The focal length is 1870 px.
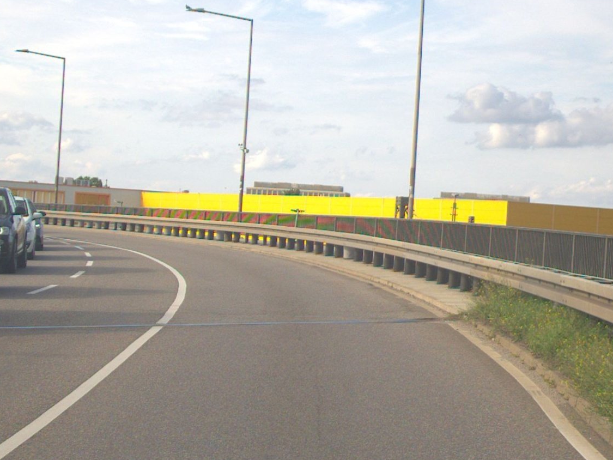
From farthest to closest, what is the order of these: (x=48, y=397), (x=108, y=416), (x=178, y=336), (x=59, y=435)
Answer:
(x=178, y=336)
(x=48, y=397)
(x=108, y=416)
(x=59, y=435)

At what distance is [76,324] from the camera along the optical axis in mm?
22332

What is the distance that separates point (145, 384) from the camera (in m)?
15.3

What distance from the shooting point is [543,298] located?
23113 mm

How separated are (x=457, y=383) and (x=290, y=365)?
7.17 feet

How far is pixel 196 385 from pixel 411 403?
2034mm

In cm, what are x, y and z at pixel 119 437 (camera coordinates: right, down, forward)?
(-120, 132, 1199)

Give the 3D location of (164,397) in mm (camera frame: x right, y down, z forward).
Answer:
(-1093, 1278, 14360)

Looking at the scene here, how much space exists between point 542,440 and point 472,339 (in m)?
8.68

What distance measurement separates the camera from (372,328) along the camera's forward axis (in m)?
22.5

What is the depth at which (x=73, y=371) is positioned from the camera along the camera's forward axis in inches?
649

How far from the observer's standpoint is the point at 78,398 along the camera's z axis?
564 inches

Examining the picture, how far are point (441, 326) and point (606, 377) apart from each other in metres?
9.78

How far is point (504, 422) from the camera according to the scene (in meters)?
13.1

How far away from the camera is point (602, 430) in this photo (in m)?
11.6

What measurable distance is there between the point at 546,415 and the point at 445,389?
77.7 inches

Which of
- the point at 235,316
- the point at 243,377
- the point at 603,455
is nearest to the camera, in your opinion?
the point at 603,455

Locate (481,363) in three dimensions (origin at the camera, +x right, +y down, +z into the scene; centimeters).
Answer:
(168, 127, 1785)

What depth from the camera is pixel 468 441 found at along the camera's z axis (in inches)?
471

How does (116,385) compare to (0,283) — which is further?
(0,283)

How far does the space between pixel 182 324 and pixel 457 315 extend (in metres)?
4.44

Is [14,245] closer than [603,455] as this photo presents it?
No

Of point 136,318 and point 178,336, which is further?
point 136,318
